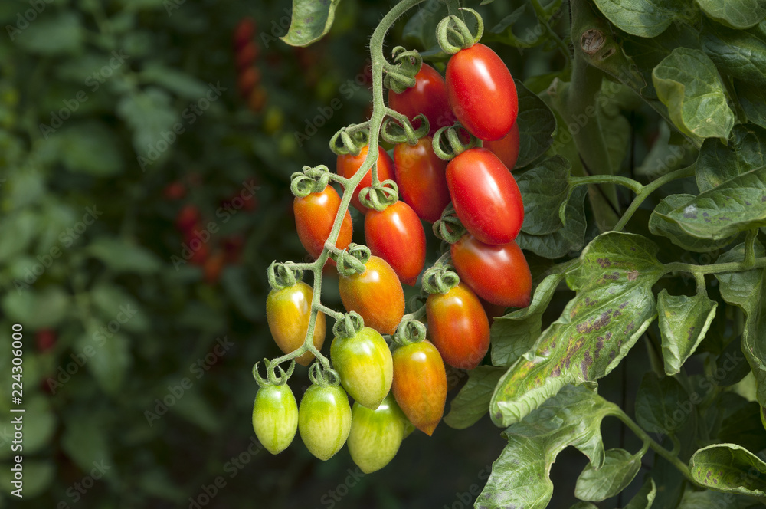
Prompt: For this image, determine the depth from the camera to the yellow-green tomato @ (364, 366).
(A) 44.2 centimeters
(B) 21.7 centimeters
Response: A

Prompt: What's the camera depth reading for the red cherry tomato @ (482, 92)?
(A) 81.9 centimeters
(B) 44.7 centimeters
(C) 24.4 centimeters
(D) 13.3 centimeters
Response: B

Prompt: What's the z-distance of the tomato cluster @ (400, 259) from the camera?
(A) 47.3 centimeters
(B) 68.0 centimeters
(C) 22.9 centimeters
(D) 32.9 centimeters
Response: A

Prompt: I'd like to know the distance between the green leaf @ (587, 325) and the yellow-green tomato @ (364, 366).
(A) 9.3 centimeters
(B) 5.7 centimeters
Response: A

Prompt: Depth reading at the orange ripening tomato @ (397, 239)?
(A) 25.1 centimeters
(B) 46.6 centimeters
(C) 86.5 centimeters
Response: B

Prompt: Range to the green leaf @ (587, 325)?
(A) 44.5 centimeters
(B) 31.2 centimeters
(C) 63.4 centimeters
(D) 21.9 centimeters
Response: A

